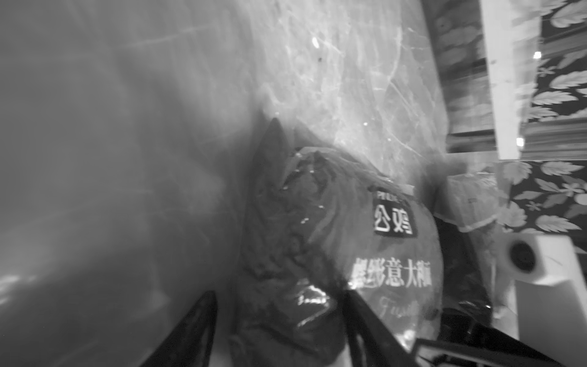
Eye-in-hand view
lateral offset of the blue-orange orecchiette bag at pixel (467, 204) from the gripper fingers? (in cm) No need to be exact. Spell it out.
twenty centimetres right
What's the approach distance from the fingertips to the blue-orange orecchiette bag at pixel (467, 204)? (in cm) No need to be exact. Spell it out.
twelve centimetres
